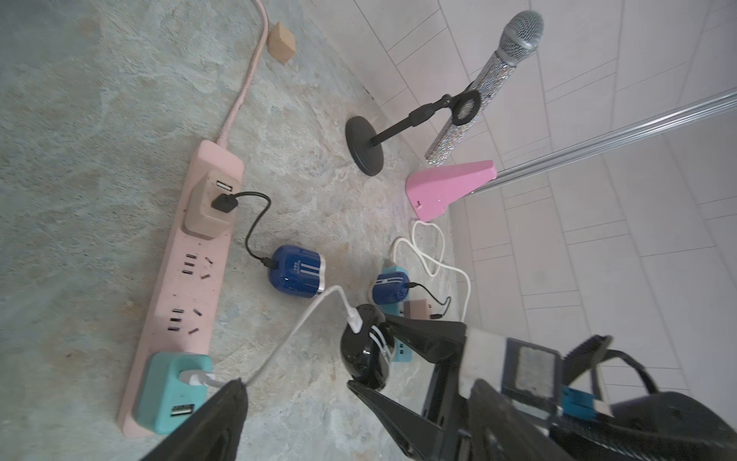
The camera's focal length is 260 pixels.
### closer to the fingers: the wooden cube near <282, 47> or the pink power strip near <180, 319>
the pink power strip

### Are my fingertips within 10 cm of the beige adapter near <205, 219>?
no

